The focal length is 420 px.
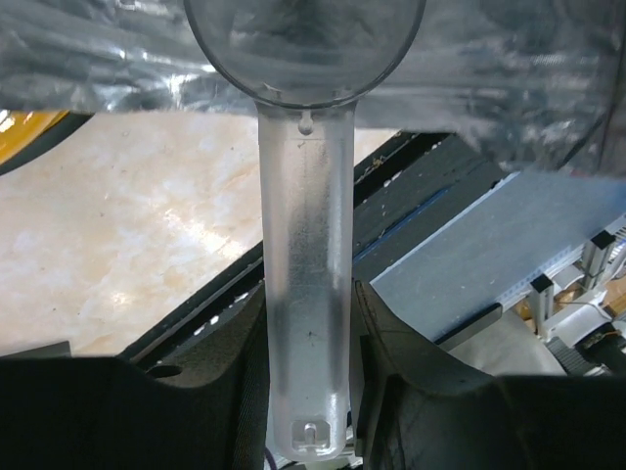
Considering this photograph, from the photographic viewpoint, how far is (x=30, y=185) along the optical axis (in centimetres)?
20.3

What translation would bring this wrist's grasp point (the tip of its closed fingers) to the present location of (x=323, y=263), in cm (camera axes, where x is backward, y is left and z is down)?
(3.3, -0.2, -1.1)

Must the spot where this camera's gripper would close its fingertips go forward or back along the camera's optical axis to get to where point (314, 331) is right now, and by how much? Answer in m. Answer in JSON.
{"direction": "back", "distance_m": 0.032}

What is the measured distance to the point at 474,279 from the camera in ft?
1.91

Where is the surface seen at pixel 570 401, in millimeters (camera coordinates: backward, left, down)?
(-32, -20, 13)

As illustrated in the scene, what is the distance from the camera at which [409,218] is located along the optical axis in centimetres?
38.5

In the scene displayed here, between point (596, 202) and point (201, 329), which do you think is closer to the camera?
point (201, 329)

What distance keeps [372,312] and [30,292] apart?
0.23 metres

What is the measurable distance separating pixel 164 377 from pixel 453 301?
59.0 centimetres

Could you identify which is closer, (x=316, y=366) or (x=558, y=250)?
(x=316, y=366)

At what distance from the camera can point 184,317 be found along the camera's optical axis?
344 mm

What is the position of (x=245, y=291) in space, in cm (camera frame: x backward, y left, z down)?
(-35.6, 5.6, 4.7)

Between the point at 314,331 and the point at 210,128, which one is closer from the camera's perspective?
the point at 314,331

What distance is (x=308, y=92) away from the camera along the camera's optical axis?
99mm

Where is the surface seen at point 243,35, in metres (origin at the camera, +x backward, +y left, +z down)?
(-0.093, 0.016, -0.044)

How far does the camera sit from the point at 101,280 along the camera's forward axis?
0.27 metres

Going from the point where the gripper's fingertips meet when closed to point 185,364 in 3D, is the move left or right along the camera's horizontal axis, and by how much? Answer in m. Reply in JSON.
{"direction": "left", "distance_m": 0.024}

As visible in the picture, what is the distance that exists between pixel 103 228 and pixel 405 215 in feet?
0.81

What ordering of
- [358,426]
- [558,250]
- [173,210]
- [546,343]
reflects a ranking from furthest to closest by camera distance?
[546,343] → [558,250] → [173,210] → [358,426]

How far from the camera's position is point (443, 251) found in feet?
1.53

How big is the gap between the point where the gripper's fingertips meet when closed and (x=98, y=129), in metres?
0.13

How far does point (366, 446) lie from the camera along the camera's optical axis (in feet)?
0.30

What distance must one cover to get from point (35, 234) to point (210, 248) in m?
0.11

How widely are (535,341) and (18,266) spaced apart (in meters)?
1.01

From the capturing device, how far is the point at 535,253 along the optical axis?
2.051 feet

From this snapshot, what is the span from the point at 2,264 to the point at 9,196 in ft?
0.16

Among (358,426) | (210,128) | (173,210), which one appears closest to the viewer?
(358,426)
